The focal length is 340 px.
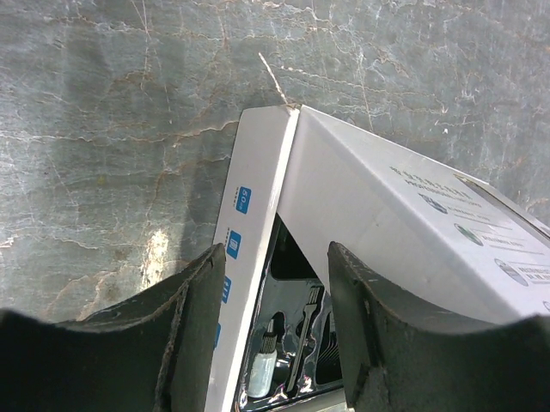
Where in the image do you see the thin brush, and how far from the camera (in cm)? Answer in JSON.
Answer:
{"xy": [301, 339], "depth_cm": 23.8}

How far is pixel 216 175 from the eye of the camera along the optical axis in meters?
0.232

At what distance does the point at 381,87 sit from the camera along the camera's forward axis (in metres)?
0.308

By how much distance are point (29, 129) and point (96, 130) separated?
0.099 ft

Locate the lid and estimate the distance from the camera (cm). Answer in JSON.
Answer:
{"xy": [387, 207], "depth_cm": 13.5}

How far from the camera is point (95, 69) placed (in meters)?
0.178

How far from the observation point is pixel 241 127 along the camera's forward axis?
0.230 metres

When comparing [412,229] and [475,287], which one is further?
[412,229]

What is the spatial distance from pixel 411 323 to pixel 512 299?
0.191 ft

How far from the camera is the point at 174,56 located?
20.0cm

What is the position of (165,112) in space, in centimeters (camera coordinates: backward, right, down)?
(-20.4, -7.0, -5.8)

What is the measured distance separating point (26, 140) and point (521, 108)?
0.588 metres

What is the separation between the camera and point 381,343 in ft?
0.237

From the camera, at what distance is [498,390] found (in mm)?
39

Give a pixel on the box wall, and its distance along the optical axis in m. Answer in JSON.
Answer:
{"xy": [247, 249], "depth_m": 0.198}

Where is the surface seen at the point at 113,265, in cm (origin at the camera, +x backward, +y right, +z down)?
(-20.5, -10.2, 3.6)

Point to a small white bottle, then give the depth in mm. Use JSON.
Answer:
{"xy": [262, 372], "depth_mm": 221}

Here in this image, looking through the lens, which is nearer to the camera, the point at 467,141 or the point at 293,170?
the point at 293,170

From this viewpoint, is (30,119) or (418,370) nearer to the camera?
(418,370)

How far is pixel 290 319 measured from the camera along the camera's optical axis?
8.90 inches

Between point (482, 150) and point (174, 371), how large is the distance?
1.594 ft
